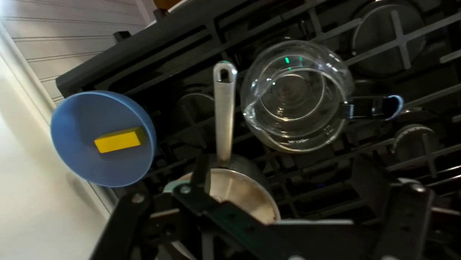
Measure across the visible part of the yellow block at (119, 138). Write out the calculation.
Actual size ~ 3.2 cm
Edges: (118, 130), (122, 148)
Size in the image = sqrt((122 - 118)**2 + (148 - 130)**2) = 18 px
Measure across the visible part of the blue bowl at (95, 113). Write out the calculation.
Actual size ~ 17.6 cm
Edges: (52, 138), (156, 138)
Size in the image = 156 - 52 = 104 px
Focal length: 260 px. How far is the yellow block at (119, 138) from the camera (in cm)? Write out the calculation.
Distance from the camera = focal length * actual size / size in the image = 260 * 3.2 / 18 = 46.2 cm
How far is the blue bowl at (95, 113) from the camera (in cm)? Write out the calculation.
Distance from the camera = focal length * actual size / size in the image = 260 * 17.6 / 104 = 44.0 cm
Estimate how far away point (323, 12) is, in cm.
43.2
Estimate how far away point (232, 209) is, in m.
0.095
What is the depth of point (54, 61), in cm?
60.5
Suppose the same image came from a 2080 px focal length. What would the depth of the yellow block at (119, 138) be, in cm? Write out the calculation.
Distance from the camera = focal length * actual size / size in the image = 2080 * 3.2 / 18 = 369.8 cm
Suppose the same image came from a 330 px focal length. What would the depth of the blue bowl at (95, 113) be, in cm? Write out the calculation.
Distance from the camera = focal length * actual size / size in the image = 330 * 17.6 / 104 = 55.8 cm
